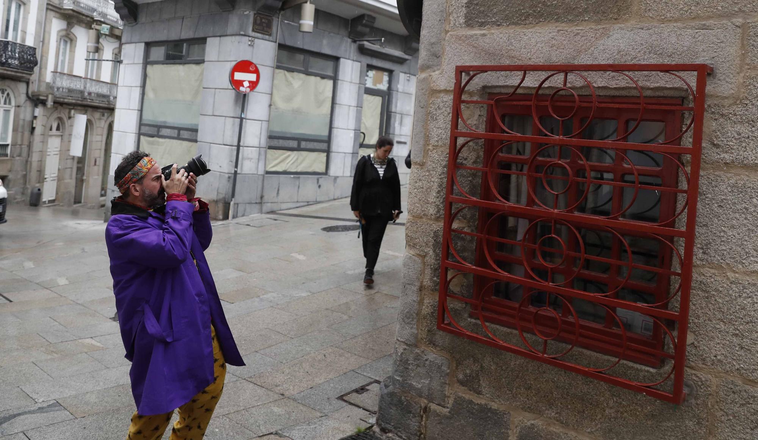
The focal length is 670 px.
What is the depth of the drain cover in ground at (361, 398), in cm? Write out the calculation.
Edge pixels: (337, 397), (379, 397)
Actual span ≈ 28.6 cm
Span in pixels = 379 − 337 = 42 px
Distance = focal length × actual span / span in pixels = 670 × 28.6 / 42 = 456.2 cm
